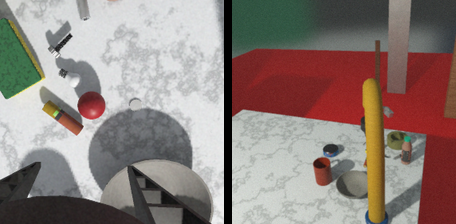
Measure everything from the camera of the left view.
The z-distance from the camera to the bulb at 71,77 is 273 millimeters.
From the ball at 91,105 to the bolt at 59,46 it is 94 millimeters.
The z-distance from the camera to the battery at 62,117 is 287 millimeters.
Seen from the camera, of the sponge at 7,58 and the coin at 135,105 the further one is the coin.
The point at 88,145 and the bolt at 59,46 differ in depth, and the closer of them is the bolt at 59,46.
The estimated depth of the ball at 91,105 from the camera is 262 millimeters.
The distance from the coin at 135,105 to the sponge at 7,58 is 193 millimeters.
